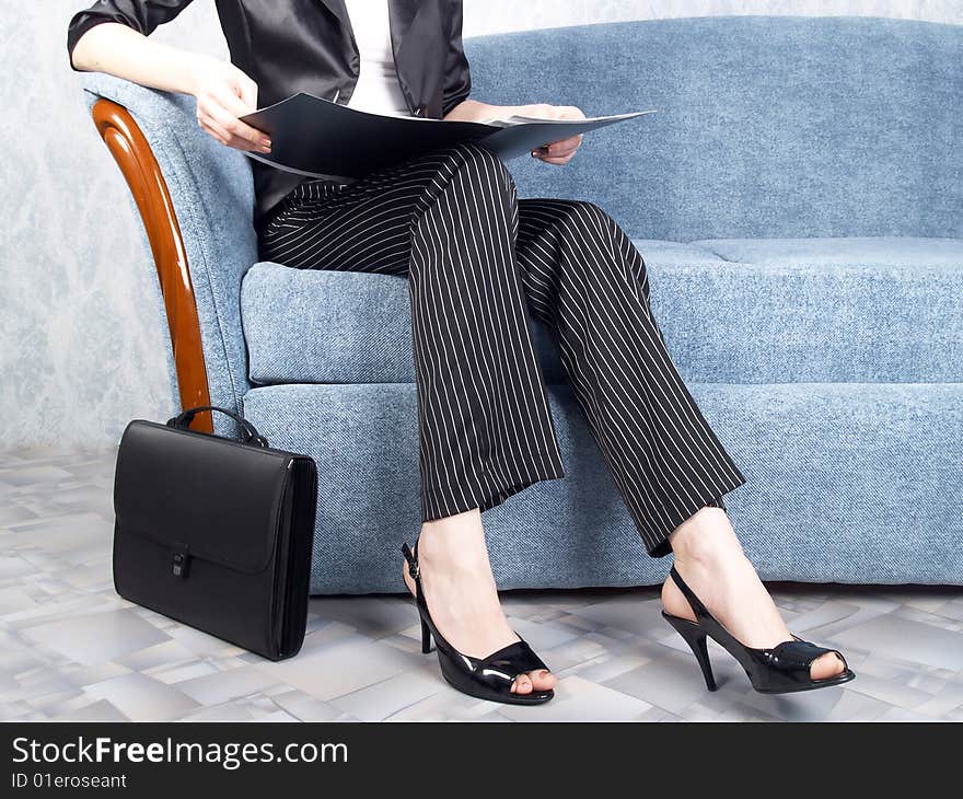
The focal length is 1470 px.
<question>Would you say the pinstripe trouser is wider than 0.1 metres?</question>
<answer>yep</answer>
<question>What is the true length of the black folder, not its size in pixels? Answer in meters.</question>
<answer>0.45 metres</answer>
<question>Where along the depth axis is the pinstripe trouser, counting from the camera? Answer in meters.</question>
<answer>1.54 metres</answer>
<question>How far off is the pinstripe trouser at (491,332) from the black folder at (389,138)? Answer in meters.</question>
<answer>0.25 metres</answer>
